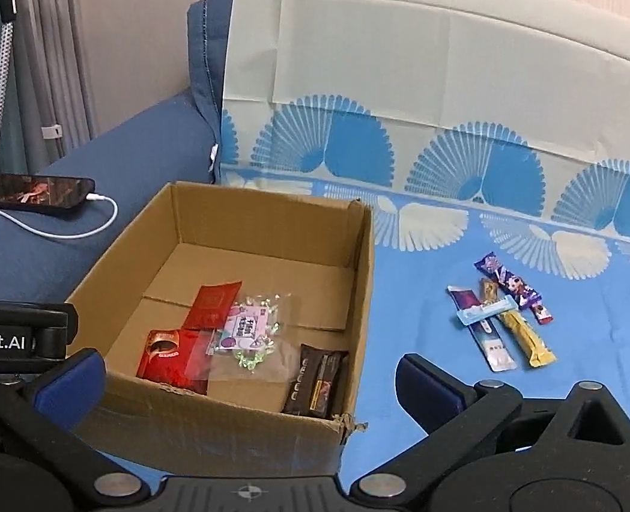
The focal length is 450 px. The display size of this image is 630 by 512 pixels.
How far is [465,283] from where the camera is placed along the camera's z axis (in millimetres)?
649

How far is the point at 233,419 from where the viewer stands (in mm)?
318

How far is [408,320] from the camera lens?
0.588 m

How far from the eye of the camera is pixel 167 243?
0.605 m

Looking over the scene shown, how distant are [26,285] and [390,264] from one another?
1.664ft

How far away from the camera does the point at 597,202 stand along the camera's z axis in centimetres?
74.9

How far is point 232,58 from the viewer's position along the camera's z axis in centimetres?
76.2

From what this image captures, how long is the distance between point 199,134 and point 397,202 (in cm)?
38.2

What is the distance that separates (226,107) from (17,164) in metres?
0.519

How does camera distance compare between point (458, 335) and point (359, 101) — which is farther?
point (359, 101)

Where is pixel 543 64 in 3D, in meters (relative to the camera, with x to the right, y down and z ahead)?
(0.420, -0.334, 0.679)

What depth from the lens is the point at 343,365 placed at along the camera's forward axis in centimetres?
46.5

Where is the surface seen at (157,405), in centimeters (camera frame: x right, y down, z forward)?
(-12.2, 12.0, 32.7)

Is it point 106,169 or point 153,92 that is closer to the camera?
point 106,169

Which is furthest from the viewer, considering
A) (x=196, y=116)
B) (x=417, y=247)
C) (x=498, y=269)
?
(x=196, y=116)

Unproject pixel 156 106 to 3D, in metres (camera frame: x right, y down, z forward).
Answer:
(-0.307, -0.298, 0.814)

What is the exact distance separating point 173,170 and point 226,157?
0.171 metres

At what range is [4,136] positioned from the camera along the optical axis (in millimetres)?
803

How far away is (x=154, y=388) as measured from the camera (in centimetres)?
31.6

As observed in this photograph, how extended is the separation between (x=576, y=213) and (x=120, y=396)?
823 mm

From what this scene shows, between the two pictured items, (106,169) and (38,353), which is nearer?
(38,353)

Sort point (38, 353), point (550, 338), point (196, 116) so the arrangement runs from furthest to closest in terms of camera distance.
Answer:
point (196, 116) → point (550, 338) → point (38, 353)

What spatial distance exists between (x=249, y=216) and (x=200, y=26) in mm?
423
